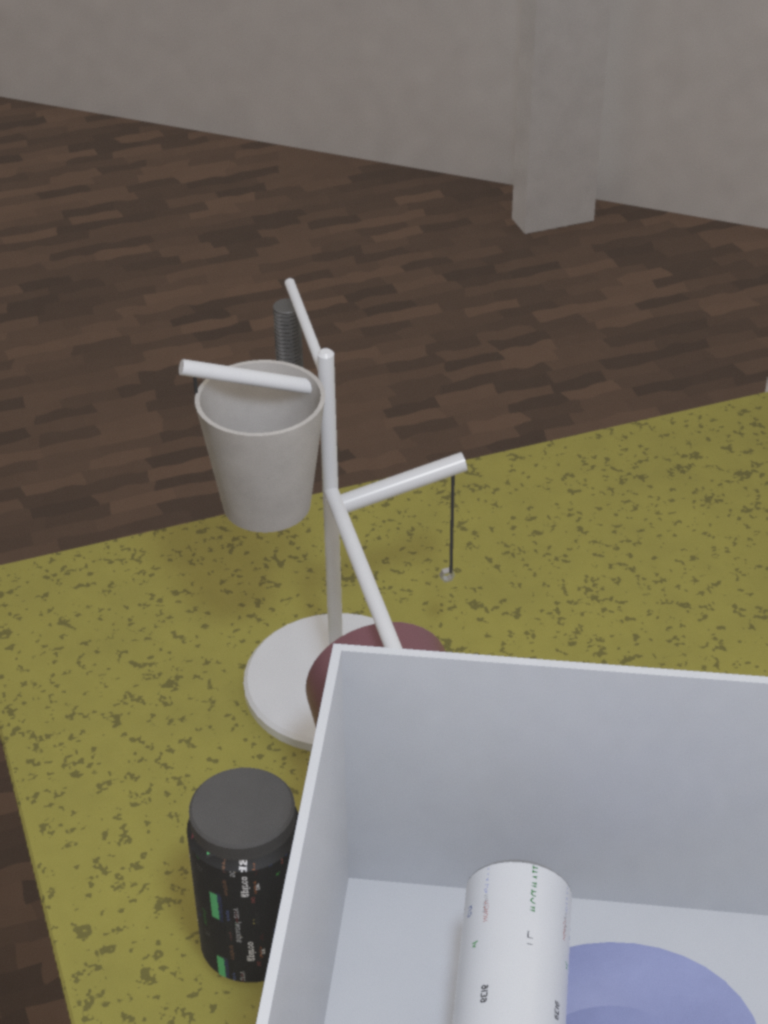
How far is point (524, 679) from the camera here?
103.2 centimetres

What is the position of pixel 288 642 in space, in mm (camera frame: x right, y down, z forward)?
(-75, 103, 1338)

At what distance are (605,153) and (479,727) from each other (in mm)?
2786

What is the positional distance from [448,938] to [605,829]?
0.424ft

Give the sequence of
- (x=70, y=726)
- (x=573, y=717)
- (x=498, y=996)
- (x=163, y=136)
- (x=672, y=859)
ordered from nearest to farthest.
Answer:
(x=498, y=996) < (x=573, y=717) < (x=672, y=859) < (x=70, y=726) < (x=163, y=136)

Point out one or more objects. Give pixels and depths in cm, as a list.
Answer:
- jar (240, 867): 103.3 cm

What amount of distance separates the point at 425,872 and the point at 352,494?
26.6cm

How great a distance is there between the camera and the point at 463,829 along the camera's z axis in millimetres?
1126

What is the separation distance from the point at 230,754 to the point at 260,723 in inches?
1.34

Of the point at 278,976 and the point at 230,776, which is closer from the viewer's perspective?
the point at 278,976

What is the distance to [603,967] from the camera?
1.068m

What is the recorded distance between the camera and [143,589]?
140.9 centimetres

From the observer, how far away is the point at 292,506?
3.725 feet

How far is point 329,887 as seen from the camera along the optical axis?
1060mm

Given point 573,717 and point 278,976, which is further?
point 573,717

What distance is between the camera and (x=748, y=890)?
113.1cm

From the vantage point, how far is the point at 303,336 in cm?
332.8

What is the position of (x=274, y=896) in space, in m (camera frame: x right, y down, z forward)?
(-0.068, 0.239, 1.057)
